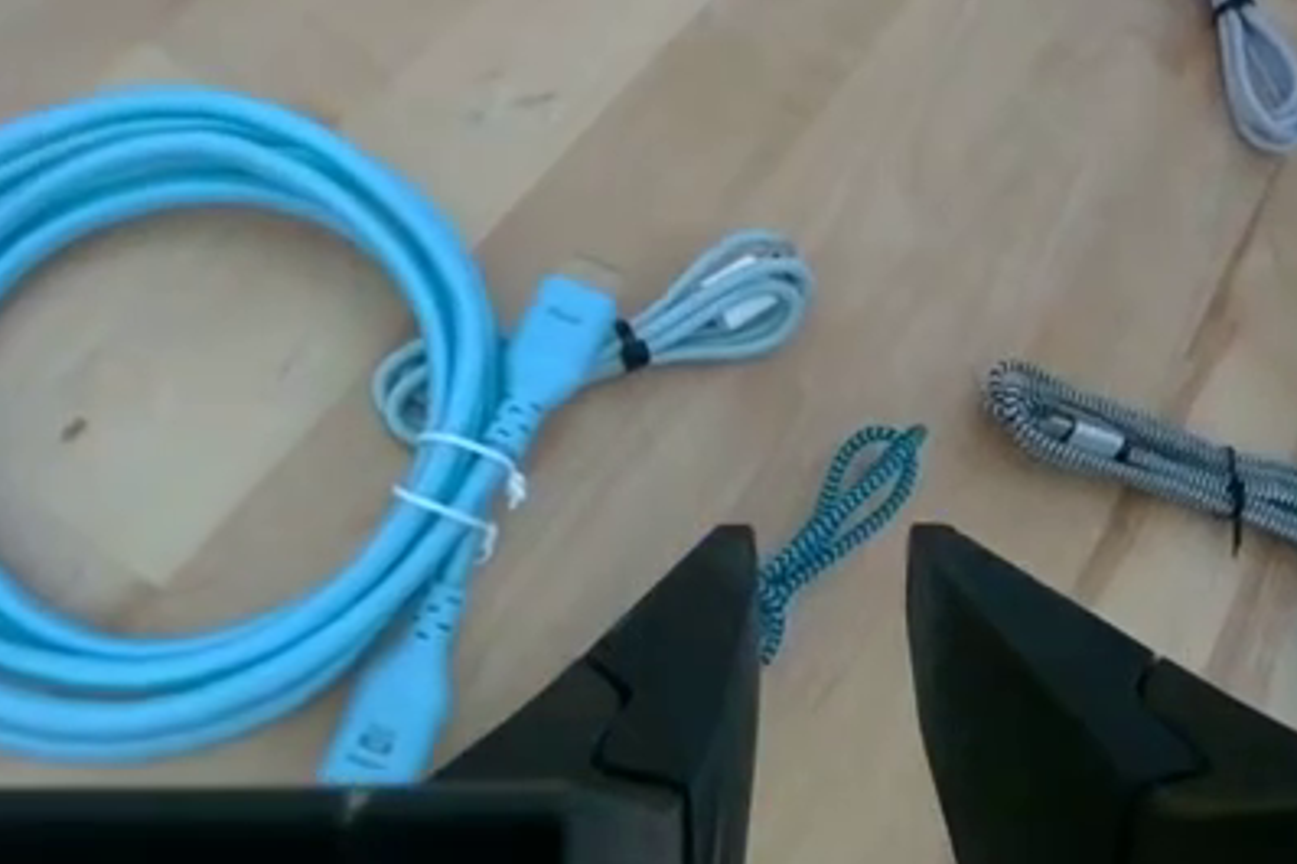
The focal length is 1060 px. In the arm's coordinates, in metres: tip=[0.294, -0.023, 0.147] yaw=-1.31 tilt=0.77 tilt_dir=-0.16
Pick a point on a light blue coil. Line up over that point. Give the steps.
Light blue coil: at (99, 415)
Spot straight below the gripper: (530, 667)
Error right in the picture: about -0.099 m
Error up in the picture: about 0.051 m
Picture right, in the arm's axes = (cos(yaw), sin(yaw)) = (cos(-1.31), sin(-1.31)) = (0.258, -0.966)
Picture up, in the arm's axes = (-sin(yaw), cos(yaw)) = (0.966, 0.258)
Move = error right * picture right + error up * picture up = -0.099 * (0.258, -0.966) + 0.051 * (0.966, 0.258) = (0.024, 0.109) m
Goal = tip + move = (0.294, -0.023) + (0.024, 0.109) = (0.318, 0.086) m
Distance to move = sqrt(0.024^2 + 0.109^2) = 0.112 m
Lined up before moving (within 0.02 m)? 0.112 >= 0.02, so no
